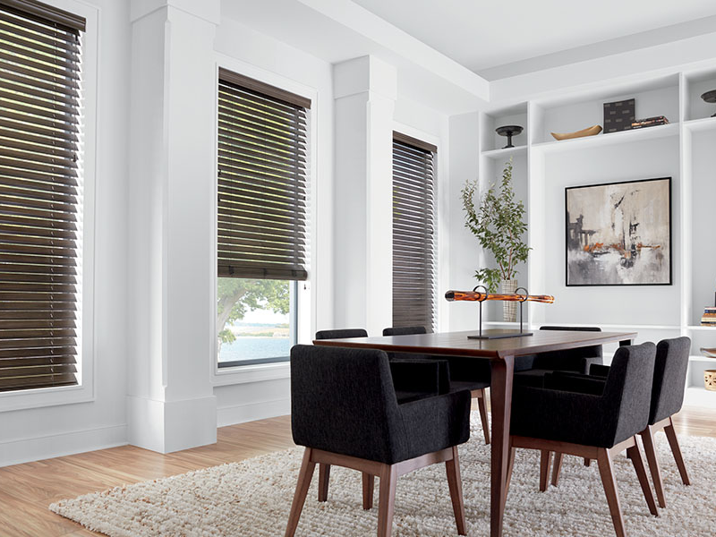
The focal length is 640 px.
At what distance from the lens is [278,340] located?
4881mm

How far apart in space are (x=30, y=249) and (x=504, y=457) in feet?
8.72

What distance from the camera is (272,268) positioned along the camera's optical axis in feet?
15.5

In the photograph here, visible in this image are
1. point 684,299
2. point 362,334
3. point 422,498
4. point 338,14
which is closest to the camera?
point 422,498

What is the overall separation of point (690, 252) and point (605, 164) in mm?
1152

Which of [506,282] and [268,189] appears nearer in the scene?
[268,189]

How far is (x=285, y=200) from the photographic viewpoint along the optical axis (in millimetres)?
4897

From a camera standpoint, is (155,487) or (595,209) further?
(595,209)

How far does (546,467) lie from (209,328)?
209cm

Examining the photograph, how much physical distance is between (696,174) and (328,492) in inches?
179

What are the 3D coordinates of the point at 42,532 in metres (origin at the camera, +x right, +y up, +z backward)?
(-1.17, -0.98, -2.34)

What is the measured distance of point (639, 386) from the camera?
7.84 ft

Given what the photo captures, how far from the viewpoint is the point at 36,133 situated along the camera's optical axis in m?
3.46

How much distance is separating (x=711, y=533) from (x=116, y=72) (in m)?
3.79

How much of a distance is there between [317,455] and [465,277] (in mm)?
4532

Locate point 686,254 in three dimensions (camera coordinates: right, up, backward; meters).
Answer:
(2.75, 0.12, -5.38)

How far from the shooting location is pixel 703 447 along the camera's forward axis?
370cm

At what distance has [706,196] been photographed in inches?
219

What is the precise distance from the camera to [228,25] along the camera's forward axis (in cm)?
443

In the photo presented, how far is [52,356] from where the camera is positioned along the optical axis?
3485 millimetres

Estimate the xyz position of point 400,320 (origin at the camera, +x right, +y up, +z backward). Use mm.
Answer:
(406, -501, -6098)

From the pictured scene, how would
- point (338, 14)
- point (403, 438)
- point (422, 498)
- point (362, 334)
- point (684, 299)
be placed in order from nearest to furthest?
point (403, 438), point (422, 498), point (362, 334), point (338, 14), point (684, 299)

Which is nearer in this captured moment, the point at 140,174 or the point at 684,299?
the point at 140,174
